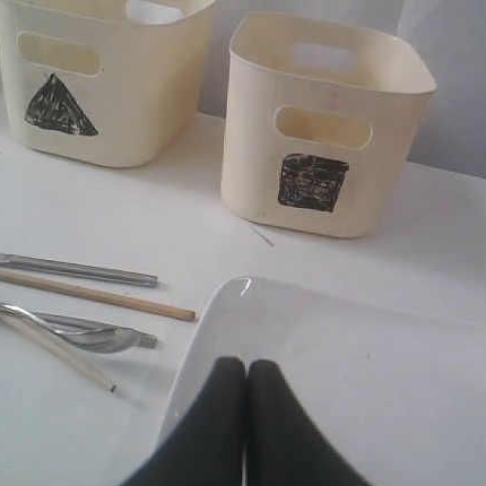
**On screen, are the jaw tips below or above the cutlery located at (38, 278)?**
below

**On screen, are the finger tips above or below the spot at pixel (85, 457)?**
above

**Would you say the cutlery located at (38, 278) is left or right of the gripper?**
left

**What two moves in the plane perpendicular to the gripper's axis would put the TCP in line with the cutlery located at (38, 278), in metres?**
left 0.148 metres, down 0.092 metres

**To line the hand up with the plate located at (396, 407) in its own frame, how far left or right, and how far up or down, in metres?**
right 0.097 metres, down 0.147 metres

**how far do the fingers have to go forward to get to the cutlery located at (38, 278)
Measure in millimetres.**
275 millimetres

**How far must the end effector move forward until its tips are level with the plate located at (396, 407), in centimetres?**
19.5 centimetres

